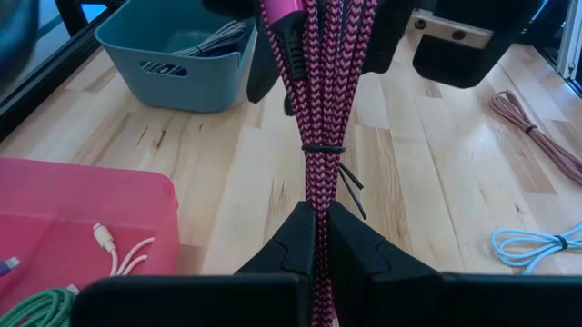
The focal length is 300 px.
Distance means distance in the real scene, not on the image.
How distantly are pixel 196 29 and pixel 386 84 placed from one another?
11.41 inches

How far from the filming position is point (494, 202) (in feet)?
0.981

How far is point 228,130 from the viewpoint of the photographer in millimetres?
330

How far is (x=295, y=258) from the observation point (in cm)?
6.5

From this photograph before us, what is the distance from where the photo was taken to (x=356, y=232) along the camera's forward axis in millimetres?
79

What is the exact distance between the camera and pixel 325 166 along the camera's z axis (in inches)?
3.79

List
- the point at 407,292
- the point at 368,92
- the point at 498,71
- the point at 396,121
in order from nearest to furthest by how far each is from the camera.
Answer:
the point at 407,292 → the point at 396,121 → the point at 368,92 → the point at 498,71

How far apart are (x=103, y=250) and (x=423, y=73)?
0.858 ft

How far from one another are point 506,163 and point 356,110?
0.604 feet

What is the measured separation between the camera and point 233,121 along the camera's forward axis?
339mm

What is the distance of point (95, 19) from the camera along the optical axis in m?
0.431

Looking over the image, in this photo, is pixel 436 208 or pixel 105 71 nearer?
pixel 436 208

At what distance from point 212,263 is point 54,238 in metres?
0.127

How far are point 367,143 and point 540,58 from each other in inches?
17.16

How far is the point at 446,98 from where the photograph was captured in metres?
0.411

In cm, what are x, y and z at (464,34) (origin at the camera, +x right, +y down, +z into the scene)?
(8.5, -6.6, 14.5)

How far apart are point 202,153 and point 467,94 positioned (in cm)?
37.8

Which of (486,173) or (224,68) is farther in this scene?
(486,173)

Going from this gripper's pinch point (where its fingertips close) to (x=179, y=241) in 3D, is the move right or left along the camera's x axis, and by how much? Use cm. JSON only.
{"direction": "left", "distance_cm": 10.3}

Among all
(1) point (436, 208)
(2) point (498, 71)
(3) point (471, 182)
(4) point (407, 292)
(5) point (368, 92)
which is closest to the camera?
(4) point (407, 292)

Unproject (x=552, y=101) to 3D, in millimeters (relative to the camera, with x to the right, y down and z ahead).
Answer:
(387, -97, 434)

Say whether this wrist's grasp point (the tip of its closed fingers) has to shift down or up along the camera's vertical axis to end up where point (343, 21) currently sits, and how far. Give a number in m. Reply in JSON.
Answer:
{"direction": "up", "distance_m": 0.063}

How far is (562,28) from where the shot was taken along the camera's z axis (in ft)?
1.664

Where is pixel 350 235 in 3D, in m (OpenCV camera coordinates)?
(0.015, 0.018, 0.077)

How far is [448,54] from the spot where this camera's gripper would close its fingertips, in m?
0.120

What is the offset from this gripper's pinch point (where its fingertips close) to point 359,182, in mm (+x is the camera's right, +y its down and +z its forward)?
(57, -3, 188)

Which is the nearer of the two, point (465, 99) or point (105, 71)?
point (105, 71)
